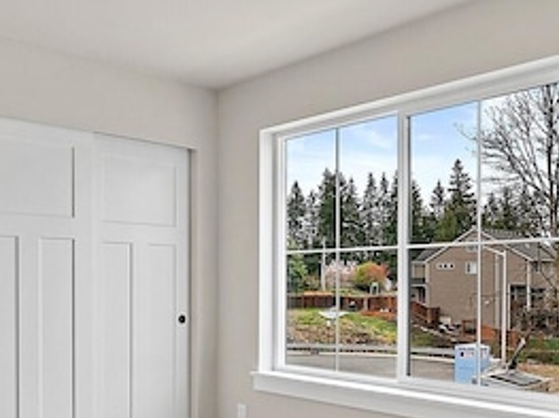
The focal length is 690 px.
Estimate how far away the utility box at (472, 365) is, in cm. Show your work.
Edge pixels: (472, 342), (472, 384)
Actual size ≈ 19.9 cm
Apparent size = 384 − 342 = 42 px
Depth = focal length × actual size / apparent size = 690 × 19.9 / 42 = 326.9 cm
